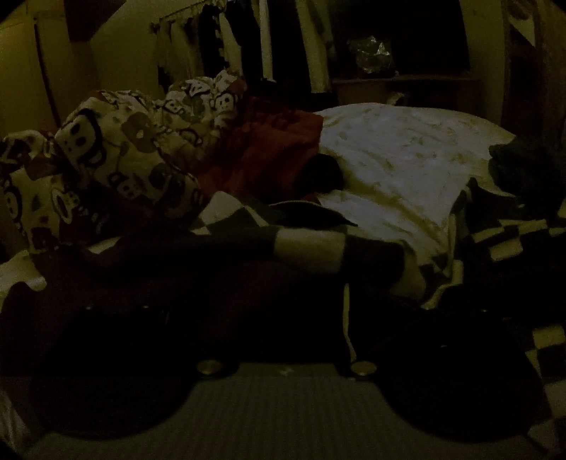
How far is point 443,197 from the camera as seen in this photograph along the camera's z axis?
0.407 metres

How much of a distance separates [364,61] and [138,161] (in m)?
1.741

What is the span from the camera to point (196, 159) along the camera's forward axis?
40.9cm

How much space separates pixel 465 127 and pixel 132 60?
233.0 centimetres

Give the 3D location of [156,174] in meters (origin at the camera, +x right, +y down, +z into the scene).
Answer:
(-0.169, -0.073, 0.304)

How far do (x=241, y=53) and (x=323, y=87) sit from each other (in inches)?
24.55

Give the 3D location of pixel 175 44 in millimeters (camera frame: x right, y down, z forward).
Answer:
(-805, -1342, 1418)

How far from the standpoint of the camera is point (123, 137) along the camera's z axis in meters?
0.271

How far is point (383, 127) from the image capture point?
0.739 metres

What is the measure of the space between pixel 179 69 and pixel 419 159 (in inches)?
68.75

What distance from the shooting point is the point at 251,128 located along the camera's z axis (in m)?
0.444

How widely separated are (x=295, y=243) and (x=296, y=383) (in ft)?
0.408

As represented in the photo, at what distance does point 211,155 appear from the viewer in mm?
428

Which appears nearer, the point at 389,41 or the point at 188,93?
the point at 188,93

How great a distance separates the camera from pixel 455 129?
641mm

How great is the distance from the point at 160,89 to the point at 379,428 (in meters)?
2.250

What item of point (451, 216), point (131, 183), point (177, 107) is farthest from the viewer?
point (177, 107)

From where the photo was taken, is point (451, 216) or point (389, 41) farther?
point (389, 41)

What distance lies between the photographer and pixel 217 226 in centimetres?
24.8

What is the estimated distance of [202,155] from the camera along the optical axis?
0.416 meters

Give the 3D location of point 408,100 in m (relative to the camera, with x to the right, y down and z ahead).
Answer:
(0.822, -0.893, 1.508)

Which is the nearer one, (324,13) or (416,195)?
(416,195)

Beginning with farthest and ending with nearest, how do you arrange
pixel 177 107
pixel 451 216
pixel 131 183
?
1. pixel 177 107
2. pixel 451 216
3. pixel 131 183
